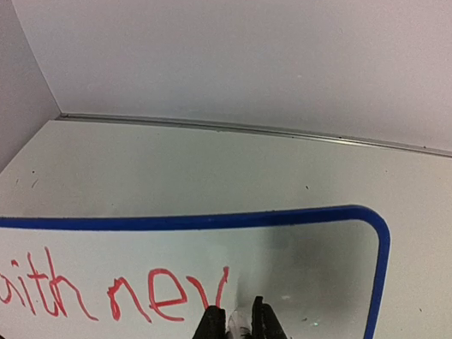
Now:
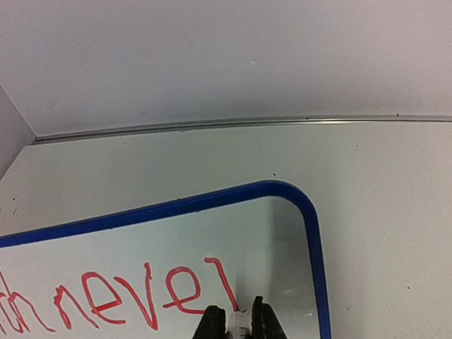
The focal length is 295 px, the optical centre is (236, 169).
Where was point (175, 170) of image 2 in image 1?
[207, 169]
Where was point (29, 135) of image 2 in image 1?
[54, 110]
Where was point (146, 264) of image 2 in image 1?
[222, 264]
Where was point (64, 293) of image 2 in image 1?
[123, 285]
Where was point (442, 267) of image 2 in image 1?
[450, 296]
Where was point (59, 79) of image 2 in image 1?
[97, 59]
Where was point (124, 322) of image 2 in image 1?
[182, 319]
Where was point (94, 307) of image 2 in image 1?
[153, 303]
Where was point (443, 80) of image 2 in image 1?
out of view
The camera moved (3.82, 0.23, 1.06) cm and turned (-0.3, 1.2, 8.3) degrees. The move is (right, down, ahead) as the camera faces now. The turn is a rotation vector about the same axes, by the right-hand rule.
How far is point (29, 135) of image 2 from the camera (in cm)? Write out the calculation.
Match in image 1: (54, 110)
Lens distortion: too large to triangulate
Estimated depth ≈ 66.7 cm
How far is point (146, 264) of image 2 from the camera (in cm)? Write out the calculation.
Match in image 1: (222, 264)
Lens distortion: too large to triangulate
Estimated depth ≈ 12.7 cm
